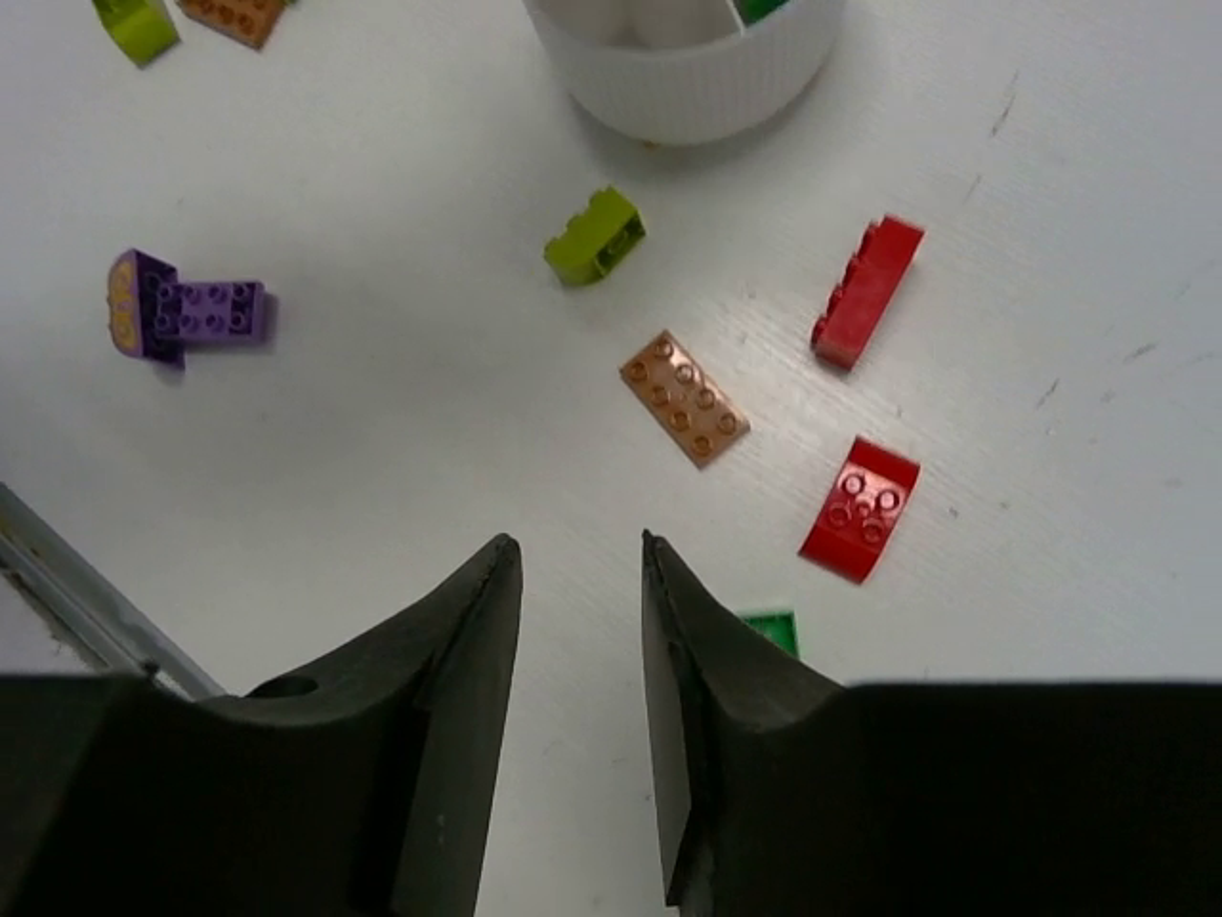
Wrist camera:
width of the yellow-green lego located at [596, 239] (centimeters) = 4.8
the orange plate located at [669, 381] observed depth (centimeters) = 36.7
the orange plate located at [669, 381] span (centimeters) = 6.4
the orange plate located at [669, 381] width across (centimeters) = 3.2
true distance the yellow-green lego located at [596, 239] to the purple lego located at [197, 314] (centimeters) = 23.1
